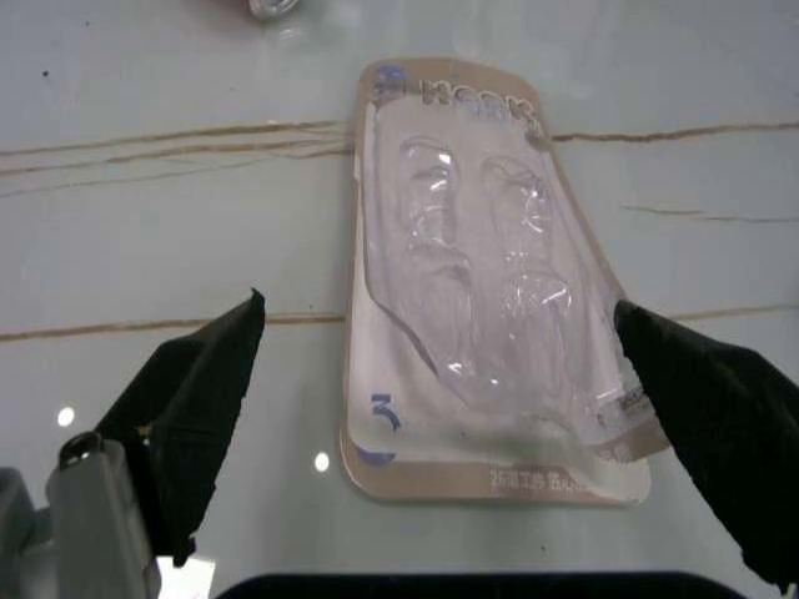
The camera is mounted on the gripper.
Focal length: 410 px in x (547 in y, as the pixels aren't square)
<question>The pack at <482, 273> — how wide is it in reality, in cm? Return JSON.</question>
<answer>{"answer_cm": 11.4}</answer>
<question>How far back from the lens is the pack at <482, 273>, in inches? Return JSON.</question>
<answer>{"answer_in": 6.7}</answer>
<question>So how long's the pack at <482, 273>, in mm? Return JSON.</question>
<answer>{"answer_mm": 194}</answer>
